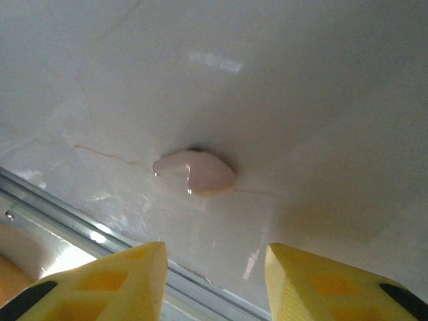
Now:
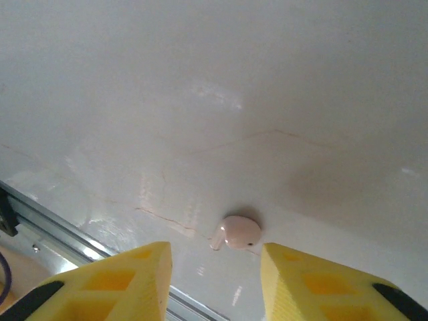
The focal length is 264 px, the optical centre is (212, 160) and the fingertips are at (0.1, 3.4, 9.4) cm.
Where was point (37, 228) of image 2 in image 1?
[5, 193]
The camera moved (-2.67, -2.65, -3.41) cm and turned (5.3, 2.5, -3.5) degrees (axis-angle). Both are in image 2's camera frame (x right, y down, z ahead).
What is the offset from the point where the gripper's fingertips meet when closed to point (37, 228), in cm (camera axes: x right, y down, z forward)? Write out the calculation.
Same point in image 1: (5, 193)
Lens distortion: small
Corrected for the turn = (5, 193) rotated by (-5.3, -2.5, 3.5) degrees = (-20, 206)
Parallax in x = -20 - 37 = -57 px
Pixels from centre = -20 - 212 = -232 px
Depth = (focal length * move right - pixels from centre * move ahead) / parallax = (264 * (-2.67) - (-232) * (-3.41)) / (-57) = (-704.88 - 791.12) / (-57) = -1496 / (-57) = 26.2 cm
Right of the camera ≈ -17.6 cm
Down from the camera ≈ 6.9 cm
From the fingertips = (right, down, depth) - fingertips = (-17.6, 6.9, 26.2) - (0.1, 3.4, 9.4) = (-17.7, 3.5, 16.8) cm
Would closing now pinch that exact spot? no
